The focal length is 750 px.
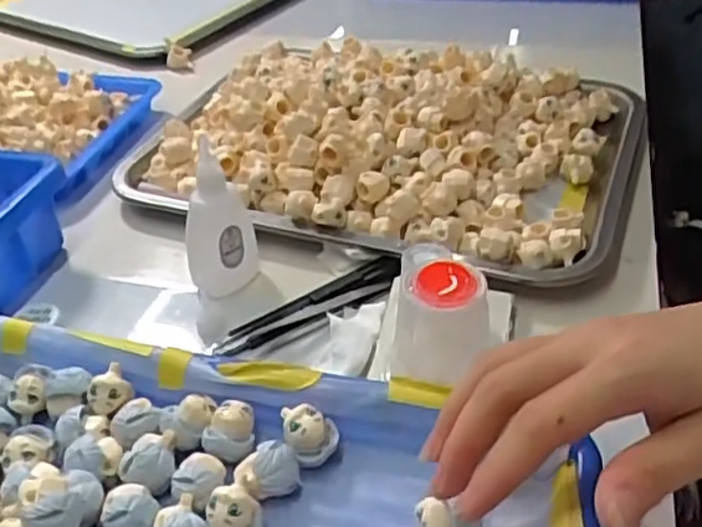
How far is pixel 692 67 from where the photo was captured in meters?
0.937

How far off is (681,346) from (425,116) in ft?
1.005

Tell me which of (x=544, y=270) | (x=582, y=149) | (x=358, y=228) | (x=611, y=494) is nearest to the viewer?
(x=611, y=494)

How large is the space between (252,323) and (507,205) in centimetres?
18.0

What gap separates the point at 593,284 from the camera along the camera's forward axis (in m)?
0.433

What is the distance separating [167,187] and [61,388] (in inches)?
7.79

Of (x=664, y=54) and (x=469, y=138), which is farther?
(x=664, y=54)

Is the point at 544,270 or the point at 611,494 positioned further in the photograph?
the point at 544,270

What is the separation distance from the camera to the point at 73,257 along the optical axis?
1.662ft

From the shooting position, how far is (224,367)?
1.201ft

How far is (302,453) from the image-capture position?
1.132ft

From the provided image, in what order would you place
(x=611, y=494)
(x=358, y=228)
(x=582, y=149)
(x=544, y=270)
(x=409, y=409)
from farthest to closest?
(x=582, y=149)
(x=358, y=228)
(x=544, y=270)
(x=409, y=409)
(x=611, y=494)

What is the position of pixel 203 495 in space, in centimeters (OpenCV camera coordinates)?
(-6.4, 10.1, 32.4)

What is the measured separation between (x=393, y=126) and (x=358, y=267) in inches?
4.43

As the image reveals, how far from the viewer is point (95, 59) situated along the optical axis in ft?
2.447

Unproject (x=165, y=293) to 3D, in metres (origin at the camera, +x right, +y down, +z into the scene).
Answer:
(-0.120, 0.020, 0.485)

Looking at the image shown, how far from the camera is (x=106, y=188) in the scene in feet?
1.786

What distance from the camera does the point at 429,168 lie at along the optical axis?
0.493 meters

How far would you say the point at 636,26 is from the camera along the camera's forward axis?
764 mm

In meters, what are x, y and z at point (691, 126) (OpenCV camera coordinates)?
(0.428, -0.173, 0.939)

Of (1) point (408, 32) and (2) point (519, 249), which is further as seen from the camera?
(1) point (408, 32)

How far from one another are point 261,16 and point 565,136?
0.421 metres

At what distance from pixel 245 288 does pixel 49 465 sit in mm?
165
